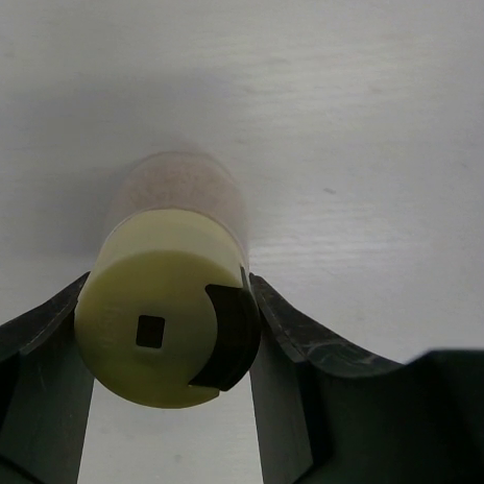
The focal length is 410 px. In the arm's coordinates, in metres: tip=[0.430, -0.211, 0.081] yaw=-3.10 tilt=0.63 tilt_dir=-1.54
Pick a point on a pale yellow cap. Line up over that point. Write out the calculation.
Pale yellow cap: pixel (147, 321)
Going straight down, the gripper lands at: (174, 283)
Gap right in the image ≈ -0.005 m
Gap up in the image ≈ 0.007 m (as if seen from straight overhead; perspective puts the point's pixel below the landing spot)
Image right, in the arm's axes = (cos(yaw), sin(yaw)) = (cos(-3.10), sin(-3.10)) = (-0.999, -0.042)
Image up, in the arm's axes = (-sin(yaw), cos(yaw)) = (0.042, -0.999)
Move = gap right × image right + gap up × image up = -0.005 × (-0.999, -0.042) + 0.007 × (0.042, -0.999) = (0.005, -0.007) m
Target = tip + move = (0.430, -0.211) + (0.005, -0.007) = (0.435, -0.218) m
Length of the move = √(0.005² + (-0.007)²) = 0.009 m
Already lined up (within 0.02 m)? 0.009 < 0.02, so yes
